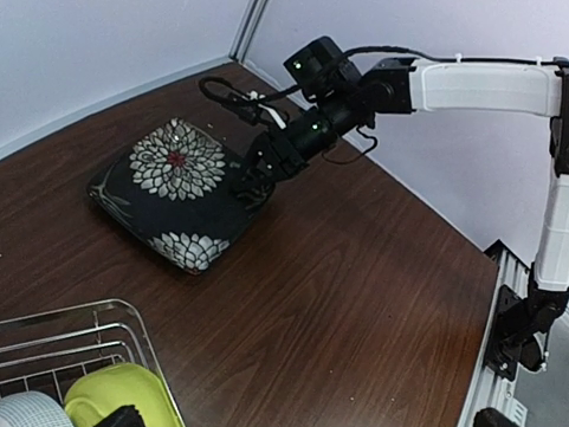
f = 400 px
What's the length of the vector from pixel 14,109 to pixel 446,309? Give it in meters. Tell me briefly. approx 0.706m
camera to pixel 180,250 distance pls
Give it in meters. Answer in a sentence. It's 0.452m away.
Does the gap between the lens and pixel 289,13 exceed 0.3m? Yes
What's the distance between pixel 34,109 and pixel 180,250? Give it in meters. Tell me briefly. Around 0.310m, point to point.
